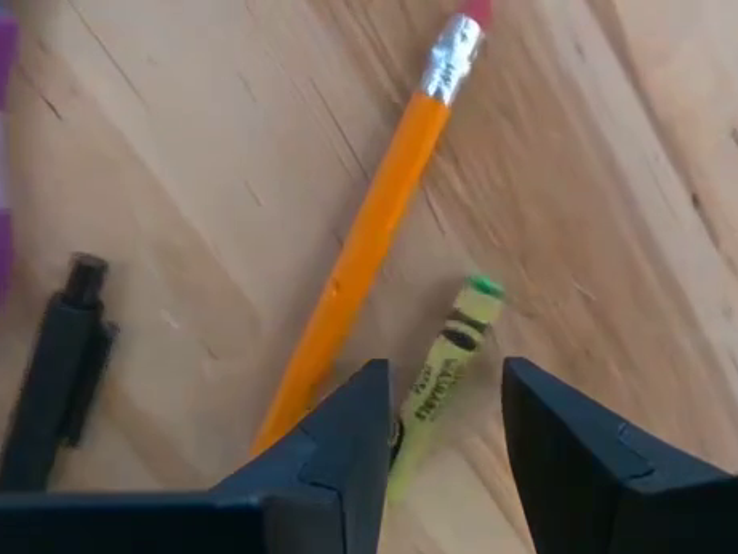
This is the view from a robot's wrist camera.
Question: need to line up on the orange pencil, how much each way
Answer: 1.5 cm to the left, then 2.9 cm up

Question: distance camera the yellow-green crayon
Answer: About 11.1 cm

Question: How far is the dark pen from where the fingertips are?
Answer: About 8.0 cm

